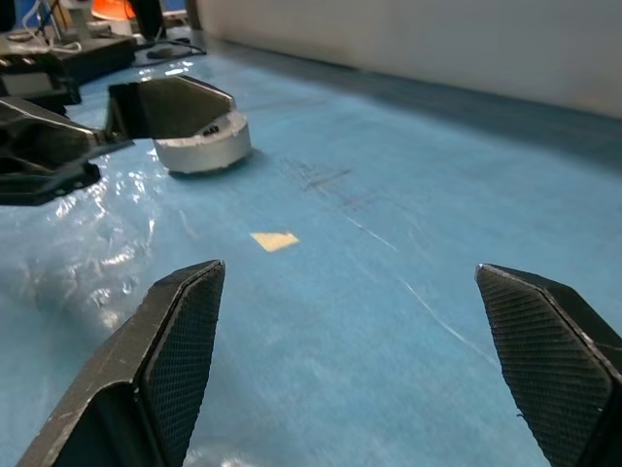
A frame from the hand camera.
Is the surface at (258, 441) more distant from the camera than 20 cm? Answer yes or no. No
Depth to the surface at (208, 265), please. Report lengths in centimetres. Depth: 9.8 cm.
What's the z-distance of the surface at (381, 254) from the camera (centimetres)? It's roughly 26.2 cm from the lens.
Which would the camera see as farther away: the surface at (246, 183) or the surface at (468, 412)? The surface at (246, 183) lies farther out.
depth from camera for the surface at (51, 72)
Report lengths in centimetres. The camera is 16.4 cm from the surface at (51, 72).
